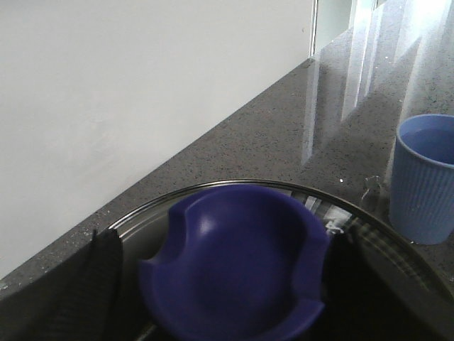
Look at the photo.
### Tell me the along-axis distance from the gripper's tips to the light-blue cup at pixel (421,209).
18.1 cm in the pointing direction.

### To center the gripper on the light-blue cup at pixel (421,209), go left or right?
That's right.

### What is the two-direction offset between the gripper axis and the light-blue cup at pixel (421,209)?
The gripper should go 17.8 cm right and 8.4 cm down.

